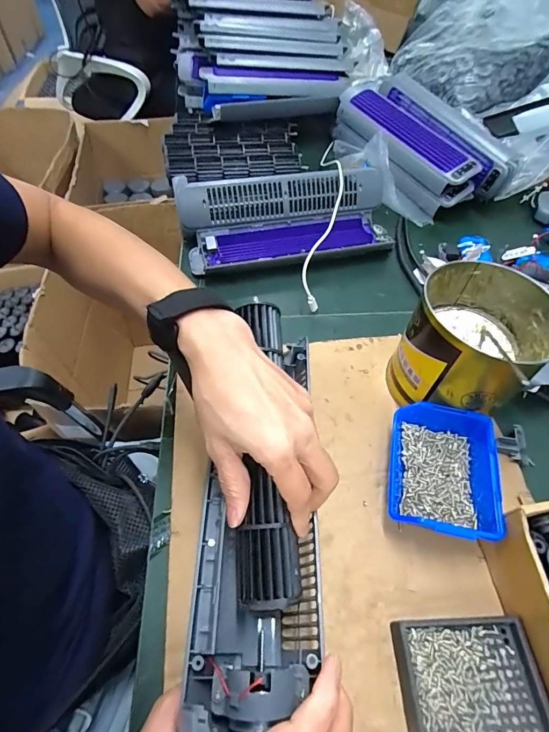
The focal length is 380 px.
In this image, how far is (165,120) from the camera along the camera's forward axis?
3.631 ft

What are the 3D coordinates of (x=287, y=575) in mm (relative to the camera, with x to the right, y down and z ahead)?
(9, 138, 256)

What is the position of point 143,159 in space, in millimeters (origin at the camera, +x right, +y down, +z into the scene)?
(-417, -659, 1208)

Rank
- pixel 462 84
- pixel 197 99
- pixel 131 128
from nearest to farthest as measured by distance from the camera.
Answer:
pixel 462 84 < pixel 197 99 < pixel 131 128

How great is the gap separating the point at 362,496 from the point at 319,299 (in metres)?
0.244

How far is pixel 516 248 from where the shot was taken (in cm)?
48.6

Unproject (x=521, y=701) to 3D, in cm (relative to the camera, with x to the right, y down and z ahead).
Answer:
(16.6, 22.5, 26.1)

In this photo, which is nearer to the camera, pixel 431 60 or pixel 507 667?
pixel 507 667

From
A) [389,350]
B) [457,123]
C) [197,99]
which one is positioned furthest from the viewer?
[197,99]

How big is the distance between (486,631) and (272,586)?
0.547ft

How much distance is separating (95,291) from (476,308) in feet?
1.210

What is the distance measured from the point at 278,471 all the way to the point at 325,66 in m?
0.747

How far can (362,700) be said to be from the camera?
0.890 feet

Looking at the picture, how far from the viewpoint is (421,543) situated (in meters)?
0.327

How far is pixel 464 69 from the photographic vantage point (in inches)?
24.78

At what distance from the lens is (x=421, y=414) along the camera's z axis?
0.364m

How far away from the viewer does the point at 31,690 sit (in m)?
0.310

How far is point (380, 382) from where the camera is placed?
420mm

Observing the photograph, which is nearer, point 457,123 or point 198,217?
point 198,217

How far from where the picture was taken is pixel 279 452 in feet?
0.764

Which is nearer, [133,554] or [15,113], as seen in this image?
[133,554]

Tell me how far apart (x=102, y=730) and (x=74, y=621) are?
0.128 metres

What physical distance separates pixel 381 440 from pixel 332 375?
8.6 cm
